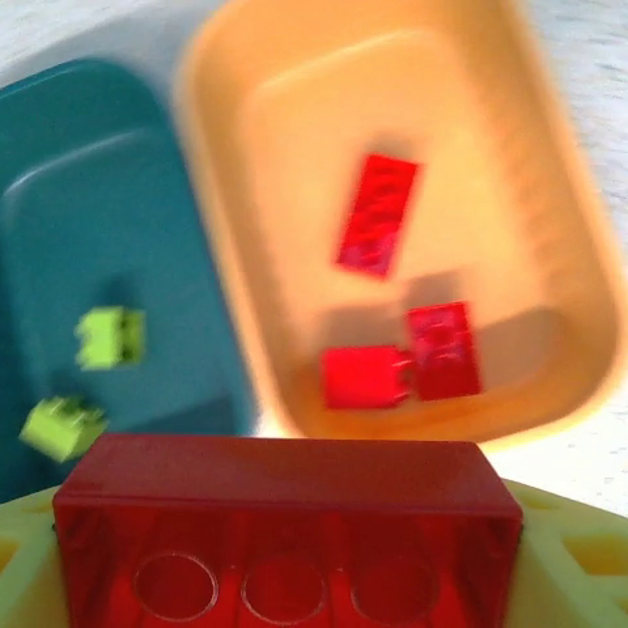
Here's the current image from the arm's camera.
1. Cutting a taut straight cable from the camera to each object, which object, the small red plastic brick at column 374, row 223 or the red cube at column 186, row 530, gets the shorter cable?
the red cube
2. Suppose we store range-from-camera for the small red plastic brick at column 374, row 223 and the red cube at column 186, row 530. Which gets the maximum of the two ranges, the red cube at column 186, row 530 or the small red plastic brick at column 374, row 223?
the small red plastic brick
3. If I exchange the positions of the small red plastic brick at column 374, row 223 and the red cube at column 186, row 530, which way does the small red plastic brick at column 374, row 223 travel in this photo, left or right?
left
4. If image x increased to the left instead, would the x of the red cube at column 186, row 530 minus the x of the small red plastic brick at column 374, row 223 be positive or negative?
positive
